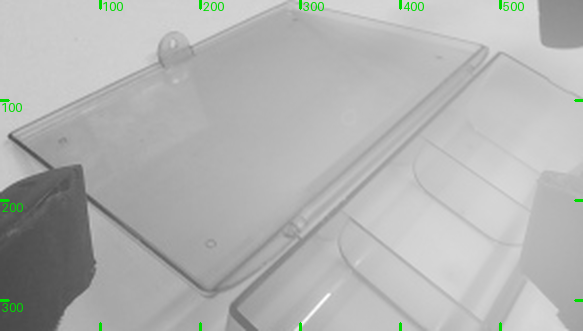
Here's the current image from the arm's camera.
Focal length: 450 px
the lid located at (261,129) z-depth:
22.0 cm
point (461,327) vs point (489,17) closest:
point (461,327)
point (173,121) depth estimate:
21.3 cm
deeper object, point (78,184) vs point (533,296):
point (533,296)
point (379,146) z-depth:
16.3 cm
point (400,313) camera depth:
17.3 cm
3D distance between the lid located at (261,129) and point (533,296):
13.8 cm
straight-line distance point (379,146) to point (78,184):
10.9 cm
